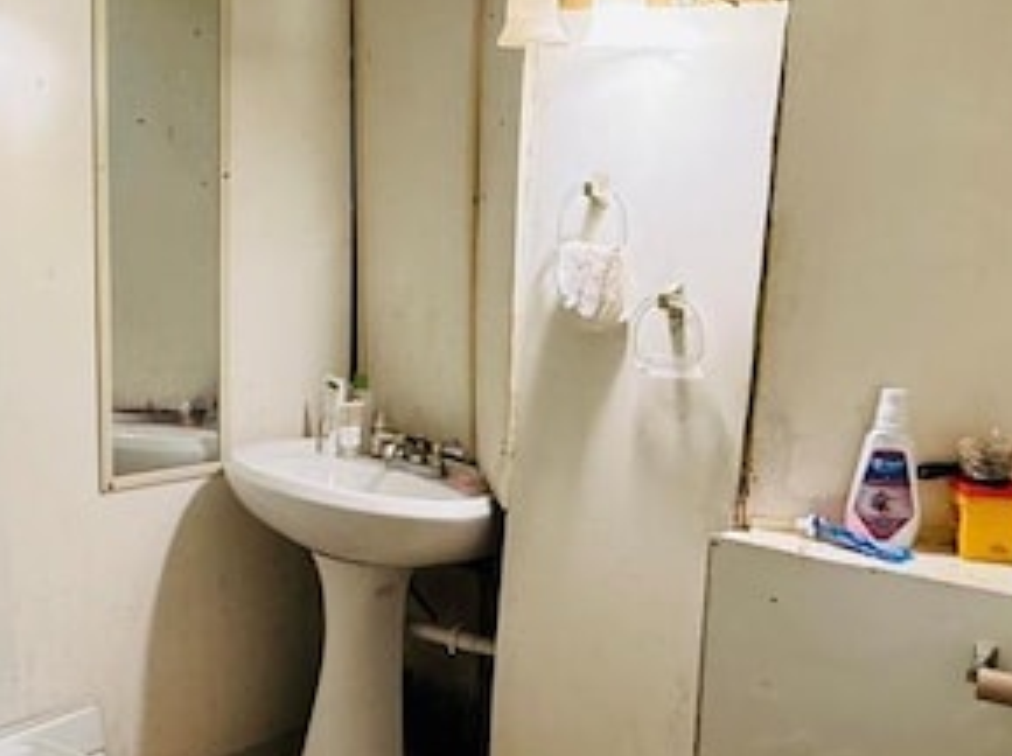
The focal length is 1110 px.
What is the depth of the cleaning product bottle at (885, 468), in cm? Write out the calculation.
Edges: (898, 387), (879, 544)
Real size ≈ 23.8 cm
Size in pixels = √((898 − 879)² + (544 − 387)²) = 158 px
Depth = focal length × real size / size in pixels = 1110 × 23.8 / 158 = 167.2 cm
